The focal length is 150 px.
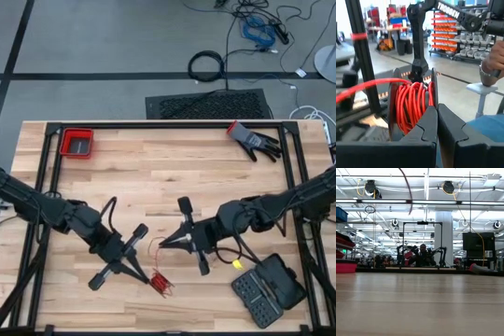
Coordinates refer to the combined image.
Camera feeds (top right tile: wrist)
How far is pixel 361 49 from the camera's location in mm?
540

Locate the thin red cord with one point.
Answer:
(340, 96)

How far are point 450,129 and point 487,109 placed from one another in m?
2.04

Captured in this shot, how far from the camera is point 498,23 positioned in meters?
0.39

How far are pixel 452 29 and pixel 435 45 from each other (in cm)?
72.3

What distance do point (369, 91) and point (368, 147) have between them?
0.60 meters

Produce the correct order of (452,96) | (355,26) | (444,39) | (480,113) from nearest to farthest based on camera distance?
1. (355,26)
2. (480,113)
3. (452,96)
4. (444,39)

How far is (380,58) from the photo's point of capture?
15.666 feet

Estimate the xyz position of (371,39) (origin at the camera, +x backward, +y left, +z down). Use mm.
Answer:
(-6000, 1898, -1752)

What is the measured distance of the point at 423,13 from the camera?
0.61 meters

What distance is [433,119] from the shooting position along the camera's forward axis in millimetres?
79

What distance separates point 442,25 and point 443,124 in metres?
4.39

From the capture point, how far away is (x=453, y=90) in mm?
2499

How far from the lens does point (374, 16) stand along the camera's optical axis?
5.41 m

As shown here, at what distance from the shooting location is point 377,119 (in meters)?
0.61

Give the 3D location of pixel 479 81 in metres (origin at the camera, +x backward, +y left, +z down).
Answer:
(-2.727, -1.083, -0.046)

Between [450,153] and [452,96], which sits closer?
[450,153]

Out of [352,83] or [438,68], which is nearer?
[352,83]
